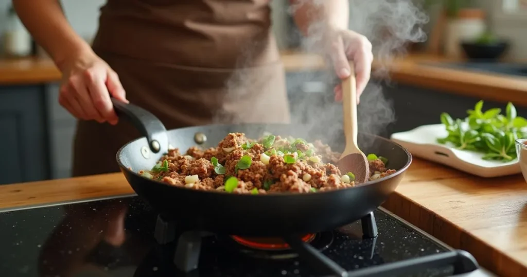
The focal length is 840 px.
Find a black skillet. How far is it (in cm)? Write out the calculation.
Pixel: (249, 205)
Edges: (118, 162), (386, 198)
Apparent size = √((386 - 118)² + (198 - 162)²) = 270 px
Real size ≈ 26.2 cm
Depth = focal length × real size / apparent size = 840 × 26.2 / 270 = 81.5 cm
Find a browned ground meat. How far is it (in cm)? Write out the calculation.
Pixel: (259, 167)
Edges: (141, 171), (394, 171)
Apparent size = 394 - 141 = 253 px
Real size ≈ 27.4 cm
Depth = focal length × real size / apparent size = 840 × 27.4 / 253 = 91.0 cm
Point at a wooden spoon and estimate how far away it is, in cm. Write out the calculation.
Pixel: (351, 132)
Edges: (350, 63), (356, 182)
Apparent size = √((356 - 350)² + (182 - 63)²) = 119 px
Real size ≈ 14.1 cm
Depth = focal length × real size / apparent size = 840 × 14.1 / 119 = 99.5 cm
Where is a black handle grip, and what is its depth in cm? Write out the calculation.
Pixel: (144, 124)
Edges: (110, 97), (168, 145)
Apparent size = √((168 - 110)² + (145 - 97)²) = 75 px
Real size ≈ 8.8 cm
Depth = focal length × real size / apparent size = 840 × 8.8 / 75 = 98.6 cm
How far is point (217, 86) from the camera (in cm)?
133.3
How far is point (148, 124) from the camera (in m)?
0.981
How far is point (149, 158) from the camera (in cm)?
99.4
